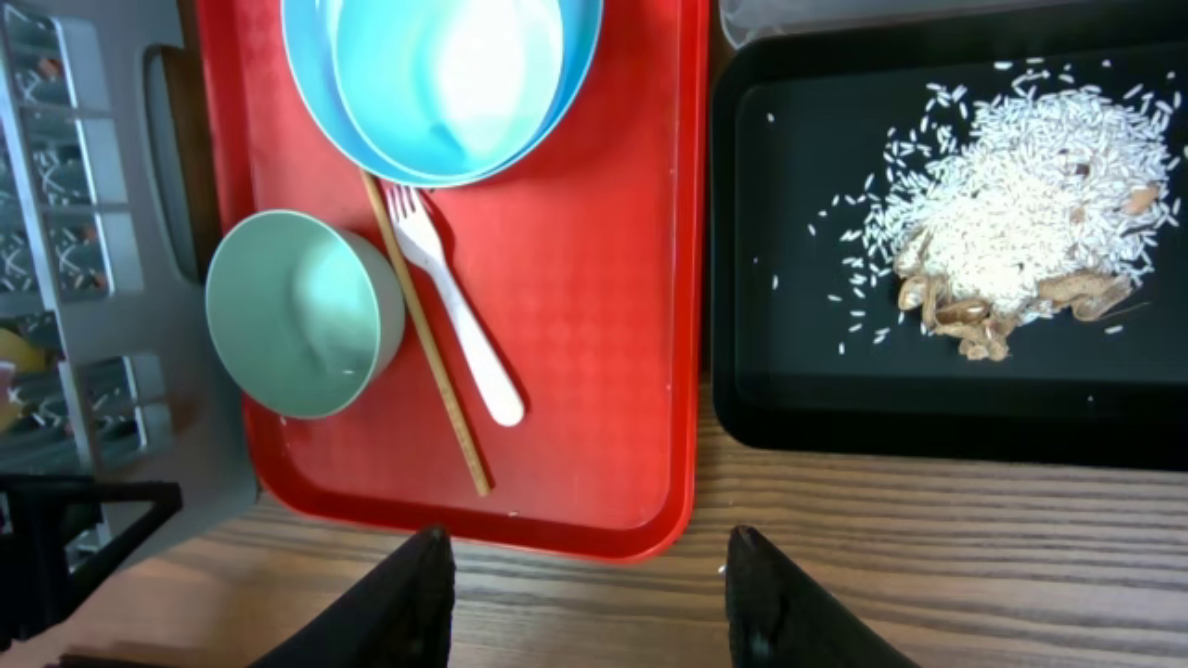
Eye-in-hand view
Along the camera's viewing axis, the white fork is 35 cm out.
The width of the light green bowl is 12 cm.
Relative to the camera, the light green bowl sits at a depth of 38 cm.
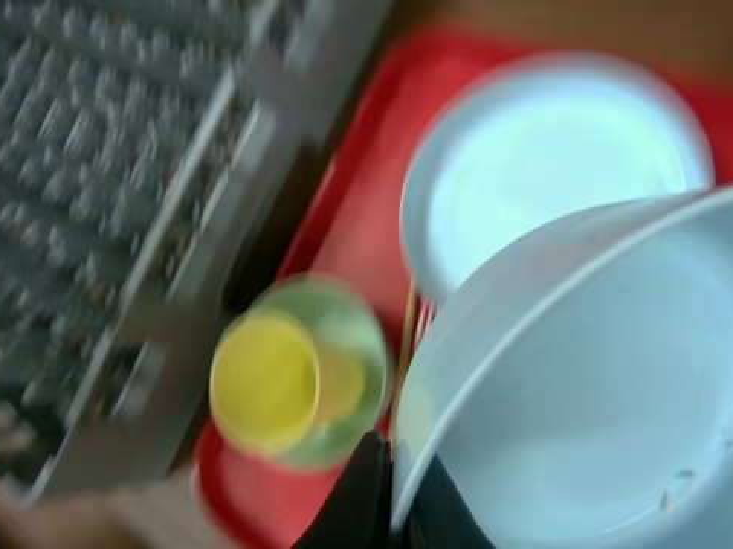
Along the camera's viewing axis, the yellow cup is 29 cm out.
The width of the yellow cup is 8 cm.
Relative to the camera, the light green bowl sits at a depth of 33 cm.
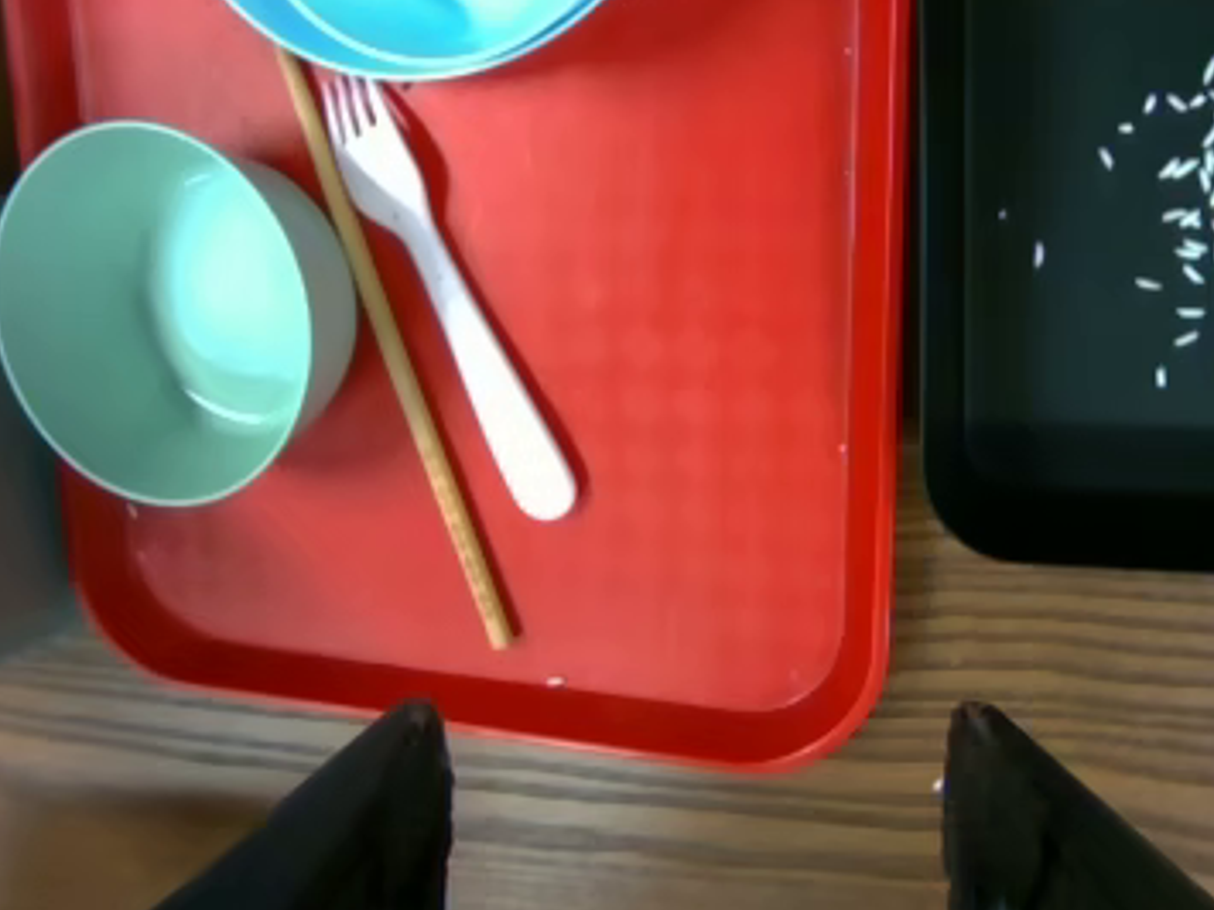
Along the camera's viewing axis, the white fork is 35 cm out.
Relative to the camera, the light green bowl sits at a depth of 38 cm.
